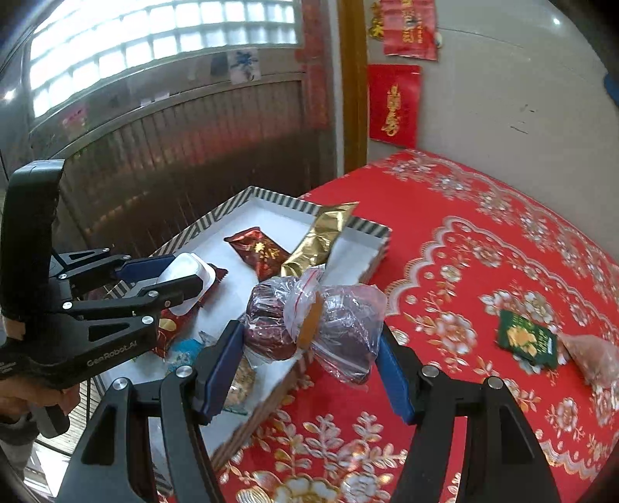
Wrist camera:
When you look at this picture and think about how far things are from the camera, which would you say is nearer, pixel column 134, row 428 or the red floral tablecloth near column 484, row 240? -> Pixel column 134, row 428.
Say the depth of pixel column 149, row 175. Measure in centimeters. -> Depth: 36.8 centimeters.
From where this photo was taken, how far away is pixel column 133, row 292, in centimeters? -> Estimated at 24.0 centimeters.
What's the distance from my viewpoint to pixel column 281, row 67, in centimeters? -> It's 42.6 centimeters away.
